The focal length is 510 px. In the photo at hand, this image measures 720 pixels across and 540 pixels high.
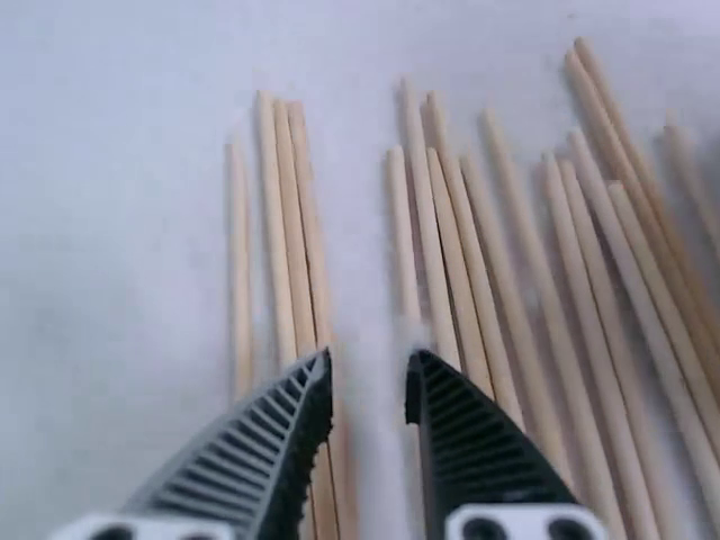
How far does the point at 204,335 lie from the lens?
0.530 feet

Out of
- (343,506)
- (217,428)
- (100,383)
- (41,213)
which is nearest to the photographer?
(217,428)

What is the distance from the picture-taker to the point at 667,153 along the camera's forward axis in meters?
0.171

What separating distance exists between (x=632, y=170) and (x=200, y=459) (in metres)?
0.156

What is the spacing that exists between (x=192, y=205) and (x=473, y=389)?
121mm

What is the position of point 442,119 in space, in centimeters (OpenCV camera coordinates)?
(2.9, -5.5, 18.2)

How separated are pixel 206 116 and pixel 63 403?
0.112 metres

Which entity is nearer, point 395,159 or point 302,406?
point 302,406

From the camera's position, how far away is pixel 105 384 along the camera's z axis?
158mm

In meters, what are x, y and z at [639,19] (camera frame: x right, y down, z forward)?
(0.107, -0.097, 0.195)

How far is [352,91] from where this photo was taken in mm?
194

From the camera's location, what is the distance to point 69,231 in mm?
181

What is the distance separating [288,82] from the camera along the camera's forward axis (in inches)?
7.85

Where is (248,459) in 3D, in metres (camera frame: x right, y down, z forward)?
(-0.020, 0.033, 0.090)

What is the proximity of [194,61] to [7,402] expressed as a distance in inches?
5.62

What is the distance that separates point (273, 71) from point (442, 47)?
0.220 ft

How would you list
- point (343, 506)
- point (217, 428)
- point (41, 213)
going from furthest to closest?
point (41, 213)
point (343, 506)
point (217, 428)

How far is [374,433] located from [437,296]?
0.045 meters

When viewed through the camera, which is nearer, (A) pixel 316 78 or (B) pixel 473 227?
(B) pixel 473 227

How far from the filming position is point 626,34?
0.193 m

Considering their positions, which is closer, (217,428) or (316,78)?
(217,428)

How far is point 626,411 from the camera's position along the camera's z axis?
0.140 meters

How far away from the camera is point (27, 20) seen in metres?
0.228
